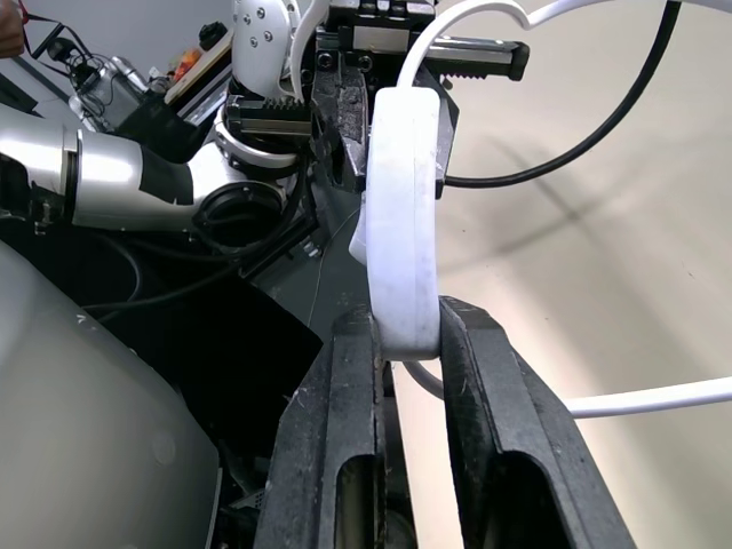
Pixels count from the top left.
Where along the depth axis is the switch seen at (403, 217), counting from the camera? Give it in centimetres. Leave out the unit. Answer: 9.2
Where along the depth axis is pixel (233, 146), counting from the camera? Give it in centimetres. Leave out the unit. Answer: 30.2
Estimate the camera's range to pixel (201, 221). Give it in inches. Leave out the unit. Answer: 13.0
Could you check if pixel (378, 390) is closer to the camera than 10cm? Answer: yep
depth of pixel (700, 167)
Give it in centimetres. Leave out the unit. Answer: 23.9
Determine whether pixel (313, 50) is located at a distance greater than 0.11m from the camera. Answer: yep
